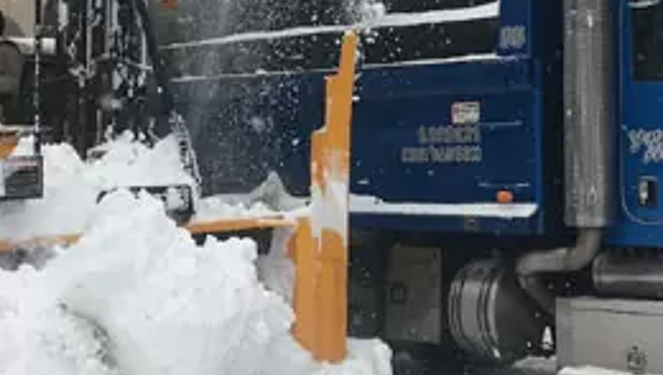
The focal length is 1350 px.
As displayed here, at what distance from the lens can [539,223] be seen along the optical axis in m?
7.51

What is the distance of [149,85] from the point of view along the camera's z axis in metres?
7.06

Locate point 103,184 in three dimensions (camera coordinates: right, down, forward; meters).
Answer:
(-1.08, -0.01, 6.41)

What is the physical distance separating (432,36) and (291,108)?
4.01 feet

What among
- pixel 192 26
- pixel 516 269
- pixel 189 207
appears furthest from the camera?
pixel 192 26

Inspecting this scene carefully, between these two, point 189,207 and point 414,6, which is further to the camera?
point 414,6

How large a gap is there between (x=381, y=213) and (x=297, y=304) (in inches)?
61.0

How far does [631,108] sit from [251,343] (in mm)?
2657

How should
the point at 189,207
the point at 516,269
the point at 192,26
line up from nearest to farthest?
the point at 189,207 → the point at 516,269 → the point at 192,26

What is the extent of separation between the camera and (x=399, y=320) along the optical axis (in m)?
8.46

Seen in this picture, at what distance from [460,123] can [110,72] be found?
2.08m

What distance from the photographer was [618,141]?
7.40 meters

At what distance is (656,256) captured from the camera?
24.2ft

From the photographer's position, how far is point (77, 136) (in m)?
6.99

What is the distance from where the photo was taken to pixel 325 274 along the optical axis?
22.5ft

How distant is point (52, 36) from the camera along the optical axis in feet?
23.7

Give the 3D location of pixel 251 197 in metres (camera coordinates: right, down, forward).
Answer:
(-0.49, 0.06, 8.25)

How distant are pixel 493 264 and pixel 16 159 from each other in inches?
121

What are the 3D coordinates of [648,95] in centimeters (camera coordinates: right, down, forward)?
(171, -49, 727)

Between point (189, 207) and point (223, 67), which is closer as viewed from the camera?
point (189, 207)

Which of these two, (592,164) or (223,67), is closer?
(592,164)

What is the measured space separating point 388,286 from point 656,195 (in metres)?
1.96

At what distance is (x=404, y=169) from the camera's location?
26.6 ft
